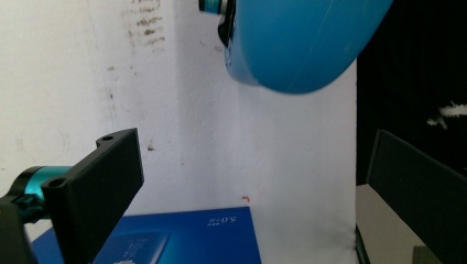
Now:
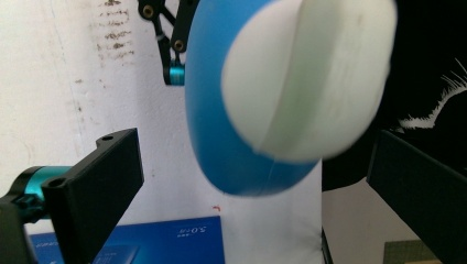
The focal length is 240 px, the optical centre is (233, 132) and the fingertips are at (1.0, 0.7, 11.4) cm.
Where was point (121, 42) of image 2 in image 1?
[152, 28]
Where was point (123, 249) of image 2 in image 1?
[155, 235]
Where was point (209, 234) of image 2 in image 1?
[240, 224]
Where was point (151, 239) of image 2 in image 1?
[181, 227]
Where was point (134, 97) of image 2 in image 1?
[164, 84]
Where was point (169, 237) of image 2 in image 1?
[199, 225]
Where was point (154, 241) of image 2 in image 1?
[185, 229]
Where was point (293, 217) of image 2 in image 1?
[324, 211]
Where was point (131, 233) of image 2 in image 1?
[161, 221]
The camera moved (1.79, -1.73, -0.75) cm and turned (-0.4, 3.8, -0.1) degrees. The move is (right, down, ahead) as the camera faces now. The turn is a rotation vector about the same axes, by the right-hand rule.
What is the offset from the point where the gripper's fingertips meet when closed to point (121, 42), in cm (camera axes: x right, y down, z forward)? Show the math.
In image 1: (152, 28)
Lens distortion: small
With the camera's turn undone = (152, 28) rotated by (0.4, -3.8, 0.1) degrees = (134, 23)
Parallax in y = 23 - 42 = -19 px
Pixels from centre = 23 - 132 = -109 px
Depth = (focal length × move down - pixels from centre × move ahead) / parallax = (240 × (-1.73) - (-109) × (-0.75)) / (-19) = (-415.2 - 81.75) / (-19) = -496.95 / (-19) = 26.2 cm
Right of the camera = (x - centre x) × depth / focal length = (121 - 233) × 26.2 / 240 = -12.2 cm
Down from the camera = (y - centre y) × depth / focal length = (42 - 132) × 26.2 / 240 = -9.8 cm
Offset = (right, down, depth) - fingertips = (-12.2, -9.8, 26.2) - (1.0, 0.7, 11.4) = (-13.2, -10.5, 14.8) cm
Would closing now pinch that exact spot? no
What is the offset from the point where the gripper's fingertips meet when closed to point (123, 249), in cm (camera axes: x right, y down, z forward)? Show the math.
In image 1: (155, 235)
Lens distortion: small
With the camera's turn undone = (155, 235) rotated by (0.4, -3.8, 0.1) degrees = (137, 235)
Parallax in x = 137 - 123 = 14 px
Pixels from centre = 137 - 233 = -96 px
Depth = (focal length × move right - pixels from centre × move ahead) / parallax = (240 × 1.79 - (-96) × (-0.75)) / 14 = (429.6 - 72) / 14 = 357.6 / 14 = 25.5 cm
Right of the camera = (x - centre x) × depth / focal length = (123 - 233) × 25.5 / 240 = -11.7 cm
Down from the camera = (y - centre y) × depth / focal length = (249 - 132) × 25.5 / 240 = 12.4 cm
Offset = (right, down, depth) - fingertips = (-11.7, 12.4, 25.5) - (1.0, 0.7, 11.4) = (-12.7, 11.7, 14.1) cm
Would closing now pinch that exact spot? no
